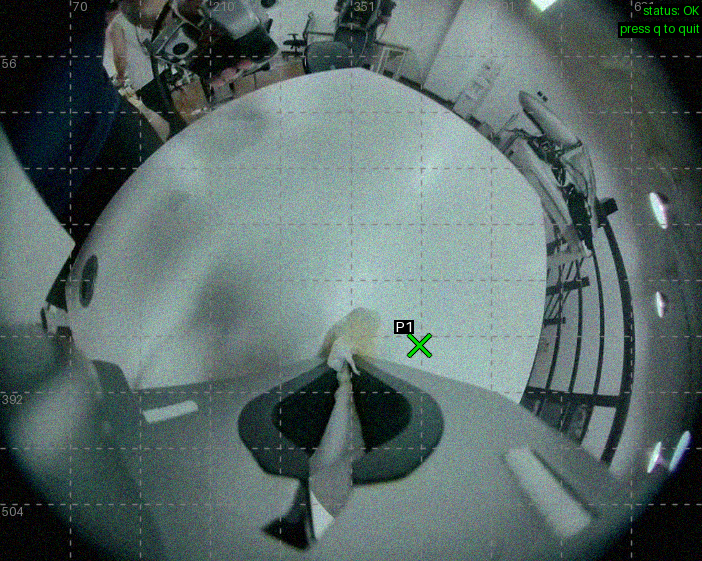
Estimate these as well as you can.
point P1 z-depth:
11.8 cm.
